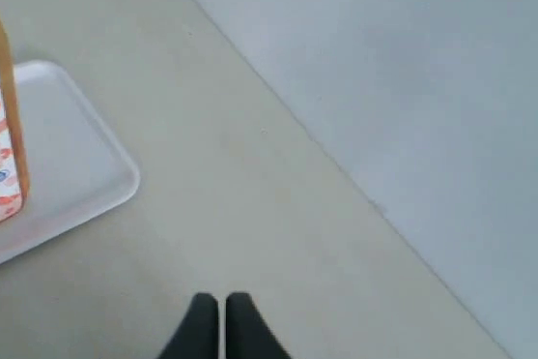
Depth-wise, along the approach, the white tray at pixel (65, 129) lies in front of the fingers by 32 cm.
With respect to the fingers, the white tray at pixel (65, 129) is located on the left.
